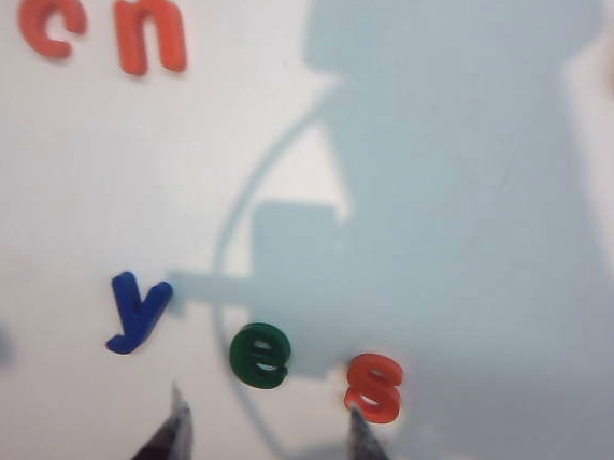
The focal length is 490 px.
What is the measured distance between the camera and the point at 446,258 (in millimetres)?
159

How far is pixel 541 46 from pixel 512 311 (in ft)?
0.264

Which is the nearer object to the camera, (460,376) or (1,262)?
(460,376)

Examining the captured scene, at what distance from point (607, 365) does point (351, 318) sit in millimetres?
82

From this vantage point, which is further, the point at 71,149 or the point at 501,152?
the point at 71,149

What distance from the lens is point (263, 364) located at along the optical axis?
0.594ft

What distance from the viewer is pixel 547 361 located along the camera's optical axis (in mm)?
159

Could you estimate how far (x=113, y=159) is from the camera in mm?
180

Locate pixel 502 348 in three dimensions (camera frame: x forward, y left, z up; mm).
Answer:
(161, -65, -39)

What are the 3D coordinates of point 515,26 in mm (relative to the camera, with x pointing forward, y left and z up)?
(138, -59, 58)

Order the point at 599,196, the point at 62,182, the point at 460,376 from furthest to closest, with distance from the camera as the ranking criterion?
the point at 62,182, the point at 460,376, the point at 599,196

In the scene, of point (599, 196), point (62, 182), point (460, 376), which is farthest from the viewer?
point (62, 182)

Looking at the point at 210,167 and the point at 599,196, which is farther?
the point at 210,167

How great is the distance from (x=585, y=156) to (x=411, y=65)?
2.26 inches

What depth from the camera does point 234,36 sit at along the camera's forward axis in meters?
0.158

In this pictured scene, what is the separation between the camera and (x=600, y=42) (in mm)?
134

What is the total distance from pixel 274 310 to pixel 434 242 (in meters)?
0.062

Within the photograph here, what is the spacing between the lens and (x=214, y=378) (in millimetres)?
191

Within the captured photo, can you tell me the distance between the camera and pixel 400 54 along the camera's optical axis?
0.484ft

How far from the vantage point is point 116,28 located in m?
0.163

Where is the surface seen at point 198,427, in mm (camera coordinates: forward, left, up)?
(198, 43, -79)

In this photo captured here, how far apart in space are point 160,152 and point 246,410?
0.337ft
